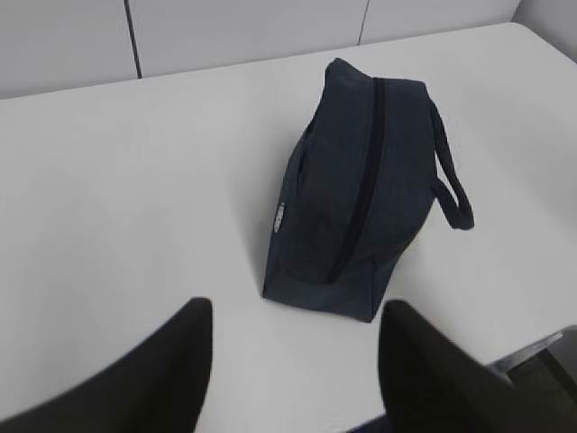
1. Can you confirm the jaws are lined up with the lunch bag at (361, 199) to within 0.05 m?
no
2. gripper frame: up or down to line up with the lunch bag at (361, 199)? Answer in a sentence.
In the gripper frame, the vertical direction toward the lunch bag at (361, 199) is down.
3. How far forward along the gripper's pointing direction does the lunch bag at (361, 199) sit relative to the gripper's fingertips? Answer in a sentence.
The gripper's remaining advance to be level with the lunch bag at (361, 199) is 0.222 m.
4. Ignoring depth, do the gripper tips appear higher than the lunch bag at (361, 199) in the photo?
No.
